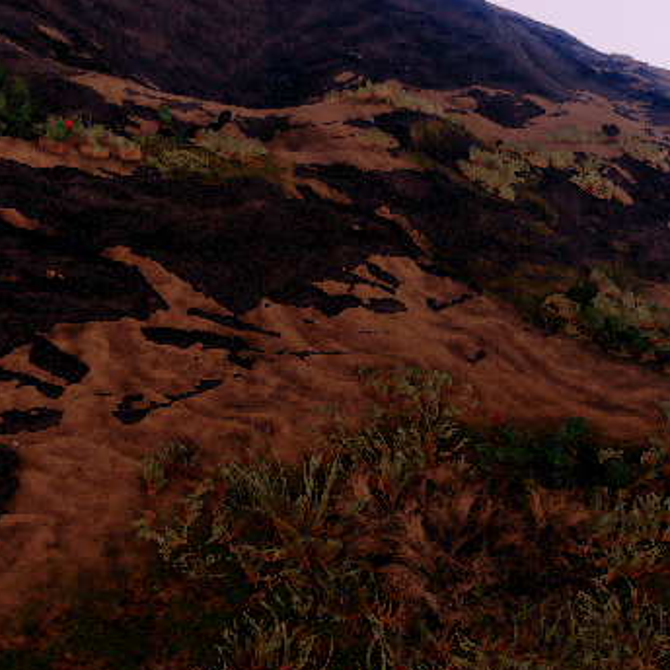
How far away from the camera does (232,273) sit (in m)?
4.93

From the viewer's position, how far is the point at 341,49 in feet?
46.7

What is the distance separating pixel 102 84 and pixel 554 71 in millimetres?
13273

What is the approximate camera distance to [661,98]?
1758 centimetres

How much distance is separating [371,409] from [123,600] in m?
1.94

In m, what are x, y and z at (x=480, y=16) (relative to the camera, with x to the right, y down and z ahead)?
(3.70, -7.95, 16.61)

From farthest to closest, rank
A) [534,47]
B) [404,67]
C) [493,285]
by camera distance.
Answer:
[534,47], [404,67], [493,285]

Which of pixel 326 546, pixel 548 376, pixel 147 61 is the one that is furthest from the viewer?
pixel 147 61

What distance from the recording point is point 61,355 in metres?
3.66

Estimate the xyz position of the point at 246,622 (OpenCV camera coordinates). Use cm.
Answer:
(-32, 103, 214)

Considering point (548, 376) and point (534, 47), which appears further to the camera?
point (534, 47)

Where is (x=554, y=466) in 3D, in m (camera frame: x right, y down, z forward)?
(1.20, 0.72, 3.29)

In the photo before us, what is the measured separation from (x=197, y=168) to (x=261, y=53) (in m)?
9.38

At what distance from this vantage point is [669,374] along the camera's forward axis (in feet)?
17.1

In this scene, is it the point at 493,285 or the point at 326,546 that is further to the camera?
the point at 493,285

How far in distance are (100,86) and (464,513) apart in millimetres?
7450

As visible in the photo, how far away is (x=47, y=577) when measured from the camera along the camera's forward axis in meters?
2.42

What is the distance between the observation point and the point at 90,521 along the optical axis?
2.73 meters

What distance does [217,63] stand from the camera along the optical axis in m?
13.2

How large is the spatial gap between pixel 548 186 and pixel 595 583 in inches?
310

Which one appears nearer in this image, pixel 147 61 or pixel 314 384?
pixel 314 384

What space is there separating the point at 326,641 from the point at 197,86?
12052mm

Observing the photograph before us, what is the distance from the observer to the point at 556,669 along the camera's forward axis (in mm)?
2032
